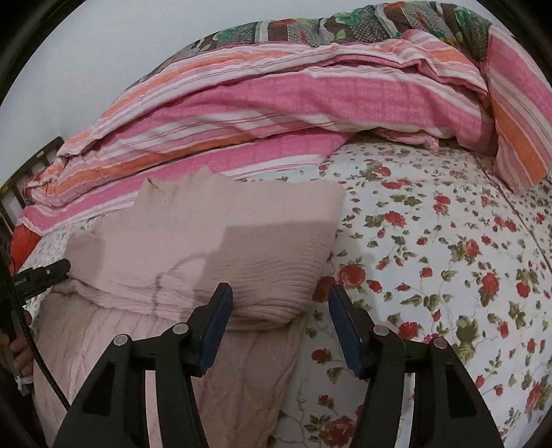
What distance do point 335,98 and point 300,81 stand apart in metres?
0.056

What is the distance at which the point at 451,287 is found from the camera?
10.7 cm

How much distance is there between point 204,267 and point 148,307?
59 millimetres

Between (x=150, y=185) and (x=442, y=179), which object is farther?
(x=150, y=185)

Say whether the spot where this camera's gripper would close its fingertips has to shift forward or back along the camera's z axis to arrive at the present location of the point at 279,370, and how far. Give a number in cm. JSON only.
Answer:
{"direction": "back", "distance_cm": 3.5}

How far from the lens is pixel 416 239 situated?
0.488 feet

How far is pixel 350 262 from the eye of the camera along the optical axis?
14.8cm

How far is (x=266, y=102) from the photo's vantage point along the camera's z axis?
0.856 ft

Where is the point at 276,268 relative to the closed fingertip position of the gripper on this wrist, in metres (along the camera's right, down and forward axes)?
(-0.003, -0.015, 0.004)

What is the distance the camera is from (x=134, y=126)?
30.6 cm

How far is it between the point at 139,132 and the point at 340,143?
0.371 m

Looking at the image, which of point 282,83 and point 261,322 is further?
point 282,83

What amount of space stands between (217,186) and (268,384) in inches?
8.97

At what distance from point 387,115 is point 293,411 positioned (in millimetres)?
345

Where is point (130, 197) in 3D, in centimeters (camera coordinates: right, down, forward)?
(-28.5, -7.2, 32.8)

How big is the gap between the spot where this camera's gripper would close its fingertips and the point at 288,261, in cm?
2.2

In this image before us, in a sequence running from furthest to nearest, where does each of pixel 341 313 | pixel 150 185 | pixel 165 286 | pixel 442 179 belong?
pixel 150 185 → pixel 442 179 → pixel 165 286 → pixel 341 313

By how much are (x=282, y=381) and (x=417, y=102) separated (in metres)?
0.365

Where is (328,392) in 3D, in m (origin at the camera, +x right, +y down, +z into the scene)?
(0.024, 0.079, 0.083)

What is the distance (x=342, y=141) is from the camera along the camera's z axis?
0.310 meters

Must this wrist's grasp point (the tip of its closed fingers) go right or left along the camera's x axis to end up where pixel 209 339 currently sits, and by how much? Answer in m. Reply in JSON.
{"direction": "left", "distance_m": 0.029}

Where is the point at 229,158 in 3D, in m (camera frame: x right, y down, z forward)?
(-0.081, -0.120, 0.313)

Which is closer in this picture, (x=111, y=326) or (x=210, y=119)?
(x=111, y=326)

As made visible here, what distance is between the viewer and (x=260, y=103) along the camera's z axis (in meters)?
0.263

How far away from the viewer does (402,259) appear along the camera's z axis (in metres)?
0.138

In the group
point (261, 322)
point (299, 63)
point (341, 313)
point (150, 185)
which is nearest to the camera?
point (341, 313)

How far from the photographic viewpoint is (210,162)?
32.1cm
